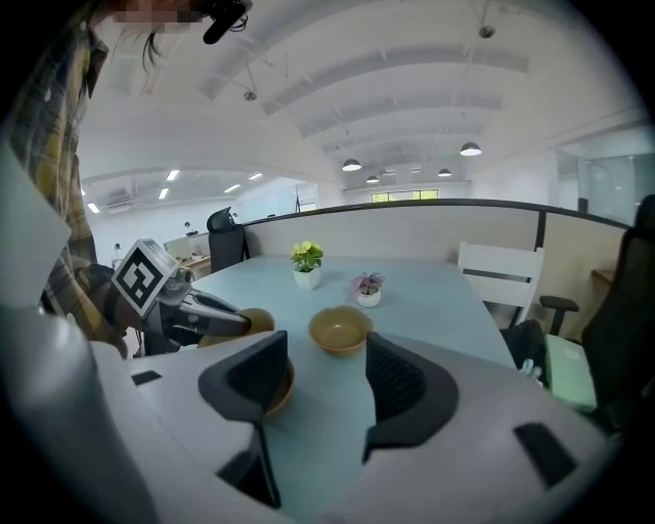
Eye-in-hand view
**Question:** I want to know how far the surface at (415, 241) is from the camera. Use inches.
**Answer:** 24.8 inches

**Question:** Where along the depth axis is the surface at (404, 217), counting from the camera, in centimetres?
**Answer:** 62.3 centimetres

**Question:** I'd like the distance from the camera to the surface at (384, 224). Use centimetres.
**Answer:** 67.2 centimetres

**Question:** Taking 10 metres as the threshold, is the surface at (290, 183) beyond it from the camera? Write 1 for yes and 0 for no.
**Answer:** 0

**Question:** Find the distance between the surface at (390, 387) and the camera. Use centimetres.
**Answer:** 6.0 centimetres

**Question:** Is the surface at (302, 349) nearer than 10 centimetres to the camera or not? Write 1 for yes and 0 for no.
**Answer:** 0

